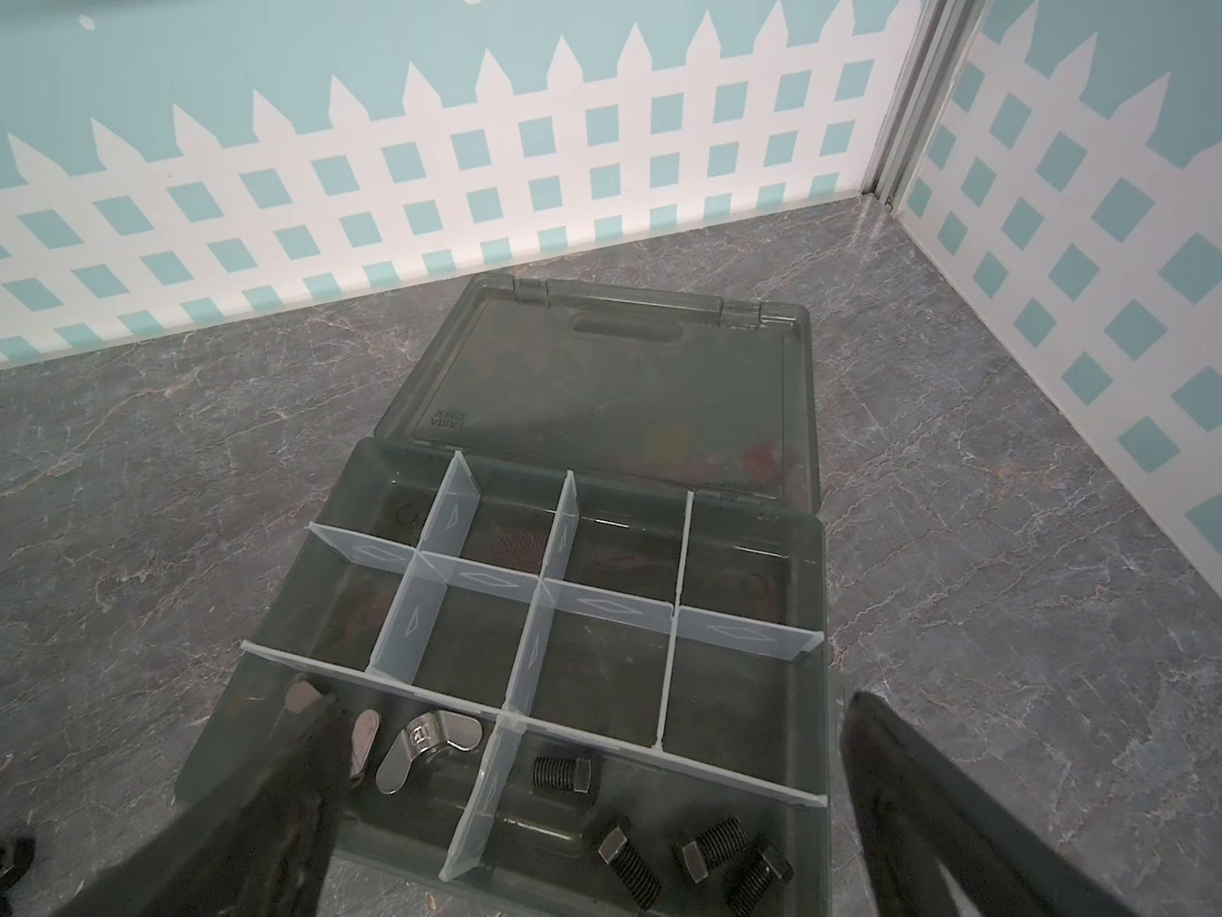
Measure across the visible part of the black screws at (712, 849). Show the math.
Actual span ≈ 3.4 cm
Edges: (684, 868), (743, 829)
Span in the image = √((743 - 684)² + (868 - 829)²) = 71 px
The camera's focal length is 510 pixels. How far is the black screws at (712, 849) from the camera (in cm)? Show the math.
Depth = focal length · actual span / span in the image = 510 · 3.4 / 71 = 24.4 cm
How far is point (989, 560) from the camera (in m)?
0.324
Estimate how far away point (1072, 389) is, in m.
0.416
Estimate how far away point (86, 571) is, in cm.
36.3
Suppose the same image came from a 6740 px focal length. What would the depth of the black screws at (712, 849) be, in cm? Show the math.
Depth = focal length · actual span / span in the image = 6740 · 3.4 / 71 = 322.8 cm
